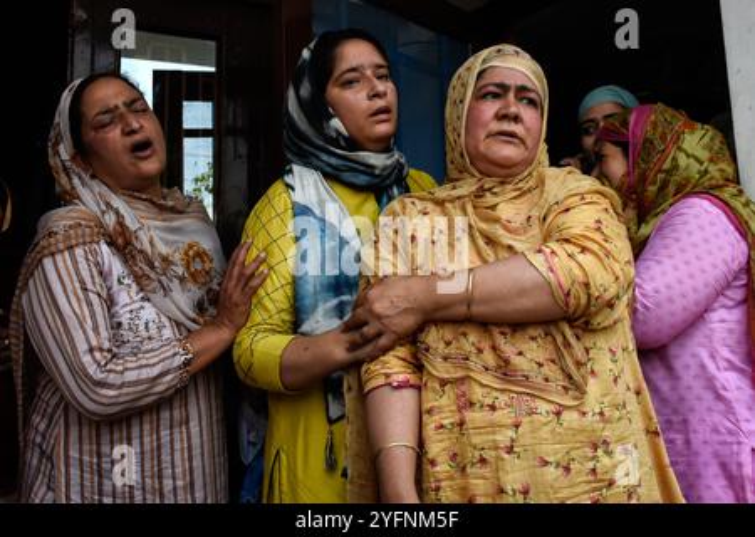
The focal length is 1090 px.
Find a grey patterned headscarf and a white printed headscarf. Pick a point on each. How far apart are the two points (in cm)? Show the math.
Grey patterned headscarf: pixel (334, 141), depth: about 221.2 cm
White printed headscarf: pixel (148, 230), depth: about 225.1 cm
Difference across the image: about 42.5 cm
Depth difference = 225.1 - 221.2 = 3.9 cm
Distance = sqrt(difference across the image^2 + depth difference^2) = sqrt(42.5^2 + 3.9^2) = 42.7 cm
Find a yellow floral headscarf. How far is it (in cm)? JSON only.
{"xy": [512, 220], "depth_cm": 193.3}
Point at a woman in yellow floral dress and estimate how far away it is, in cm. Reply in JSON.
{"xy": [509, 321], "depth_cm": 181.1}
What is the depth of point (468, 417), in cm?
181.0
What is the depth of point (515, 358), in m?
1.826
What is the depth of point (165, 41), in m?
2.815
